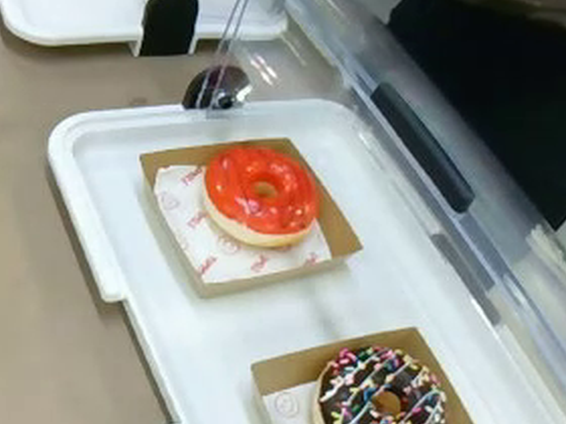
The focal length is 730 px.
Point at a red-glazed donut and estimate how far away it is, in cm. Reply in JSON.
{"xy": [259, 194], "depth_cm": 56.8}
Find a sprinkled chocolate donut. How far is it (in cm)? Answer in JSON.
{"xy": [381, 402], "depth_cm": 47.9}
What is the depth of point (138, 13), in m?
0.721
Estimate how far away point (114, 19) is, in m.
0.701
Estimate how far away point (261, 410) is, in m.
0.466
